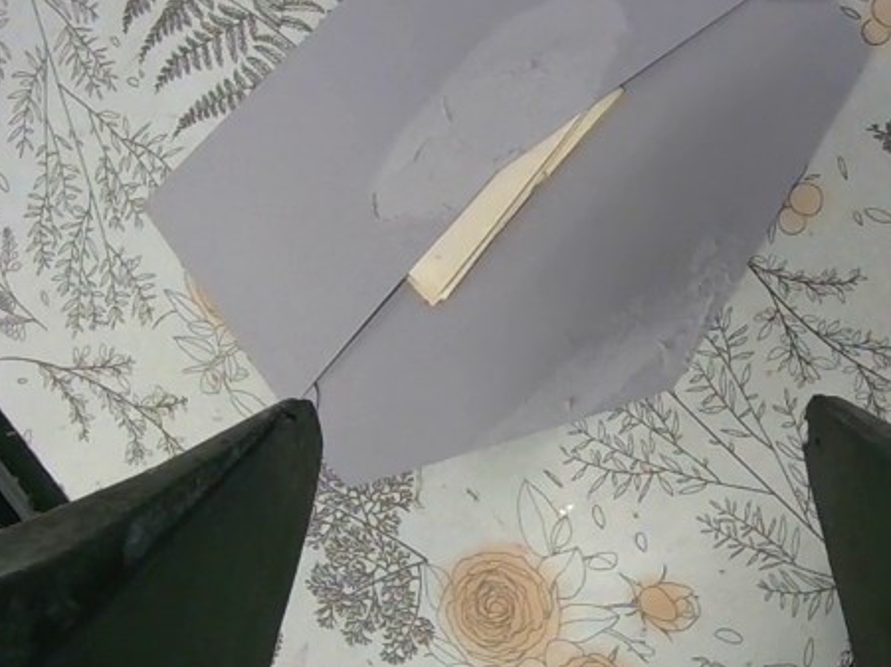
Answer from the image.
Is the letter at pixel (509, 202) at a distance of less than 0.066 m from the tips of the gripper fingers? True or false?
False.
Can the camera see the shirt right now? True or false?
False.
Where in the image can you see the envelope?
(472, 64)
